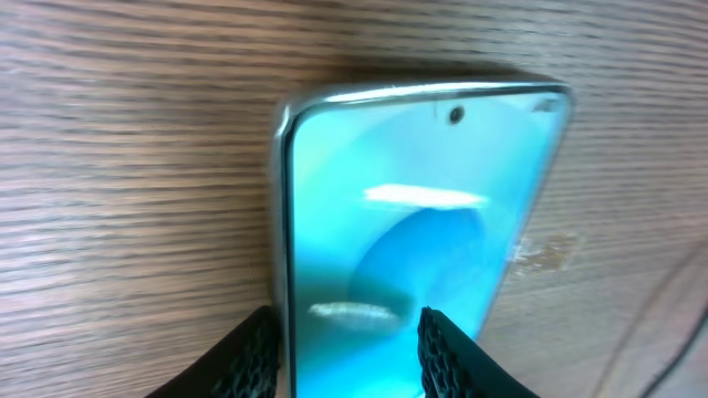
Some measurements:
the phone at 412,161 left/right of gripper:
Right
